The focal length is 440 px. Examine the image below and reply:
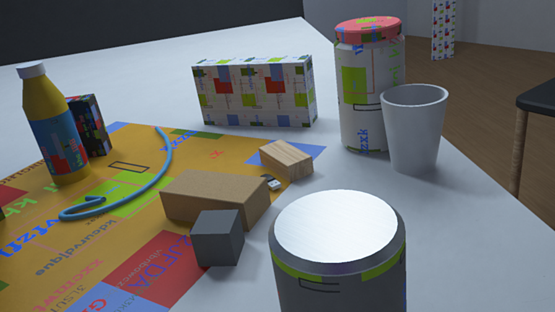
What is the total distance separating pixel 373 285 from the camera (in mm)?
216

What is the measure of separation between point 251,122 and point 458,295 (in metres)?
0.414

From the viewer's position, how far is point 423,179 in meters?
0.472

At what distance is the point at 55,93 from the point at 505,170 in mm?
1686

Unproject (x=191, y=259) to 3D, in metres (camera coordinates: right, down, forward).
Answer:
(-0.078, 0.094, 0.405)

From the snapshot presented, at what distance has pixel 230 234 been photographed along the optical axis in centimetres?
37.6

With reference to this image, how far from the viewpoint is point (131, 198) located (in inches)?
20.21

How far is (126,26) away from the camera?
1406 mm

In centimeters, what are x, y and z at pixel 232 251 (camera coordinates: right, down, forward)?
(-3.8, 8.1, 38.0)

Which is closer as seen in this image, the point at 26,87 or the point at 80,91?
the point at 26,87

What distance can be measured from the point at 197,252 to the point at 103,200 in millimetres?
193

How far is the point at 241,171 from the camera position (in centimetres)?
54.6

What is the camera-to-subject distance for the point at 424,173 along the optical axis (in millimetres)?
480

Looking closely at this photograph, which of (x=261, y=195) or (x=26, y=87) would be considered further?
(x=26, y=87)

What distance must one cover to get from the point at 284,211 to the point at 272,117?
0.405m

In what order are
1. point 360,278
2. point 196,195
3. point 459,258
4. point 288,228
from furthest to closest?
point 196,195, point 459,258, point 288,228, point 360,278

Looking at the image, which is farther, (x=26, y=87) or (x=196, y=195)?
(x=26, y=87)

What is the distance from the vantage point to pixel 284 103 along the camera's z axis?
633 mm

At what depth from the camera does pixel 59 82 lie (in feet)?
3.610

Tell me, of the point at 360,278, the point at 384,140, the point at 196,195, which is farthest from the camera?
the point at 384,140

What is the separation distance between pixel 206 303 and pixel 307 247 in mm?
163

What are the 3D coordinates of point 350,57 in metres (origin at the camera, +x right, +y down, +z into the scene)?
(0.080, -0.108, 0.489)

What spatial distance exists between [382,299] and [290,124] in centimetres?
44.1
